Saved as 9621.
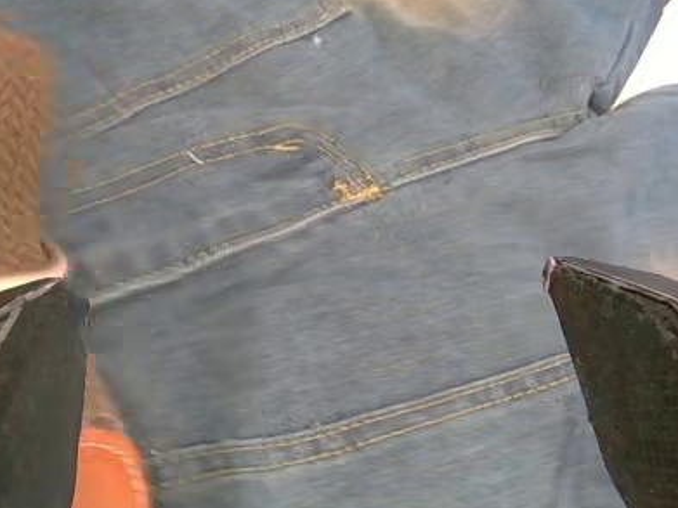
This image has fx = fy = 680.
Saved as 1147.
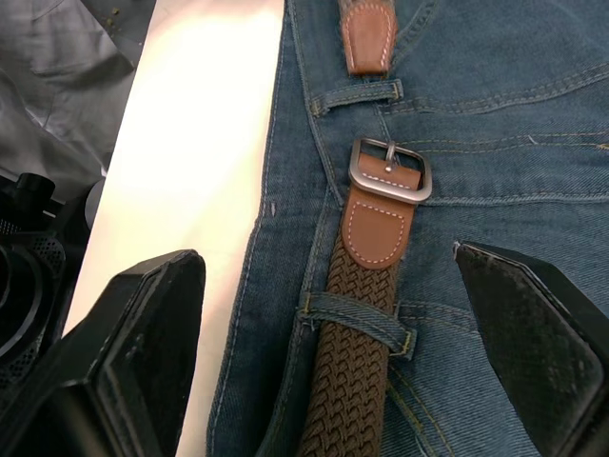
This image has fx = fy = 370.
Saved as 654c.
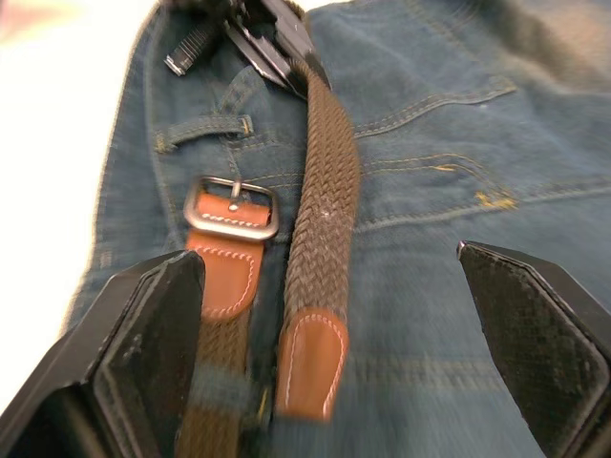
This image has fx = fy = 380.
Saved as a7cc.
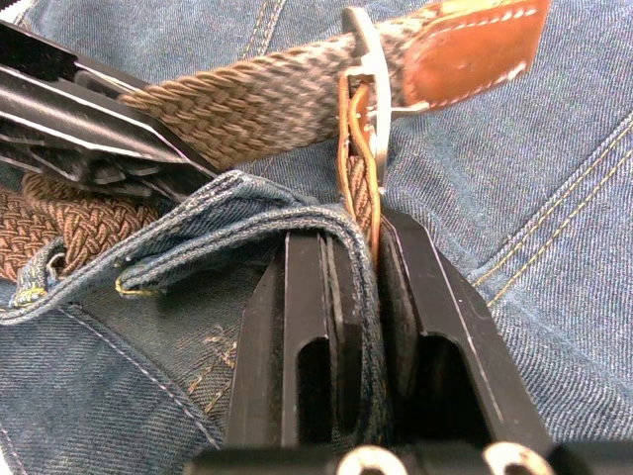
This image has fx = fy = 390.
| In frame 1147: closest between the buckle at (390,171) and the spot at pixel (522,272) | The spot at pixel (522,272) |
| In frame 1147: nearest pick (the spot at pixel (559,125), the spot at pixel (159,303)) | The spot at pixel (159,303) |
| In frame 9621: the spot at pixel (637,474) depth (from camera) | 3.4 inches |
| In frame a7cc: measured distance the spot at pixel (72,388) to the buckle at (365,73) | 4.3 inches |
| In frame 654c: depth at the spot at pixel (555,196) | 7.5 inches |
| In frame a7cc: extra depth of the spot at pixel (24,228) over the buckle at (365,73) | 1.0 inches |
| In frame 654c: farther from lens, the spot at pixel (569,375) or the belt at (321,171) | The belt at (321,171) |
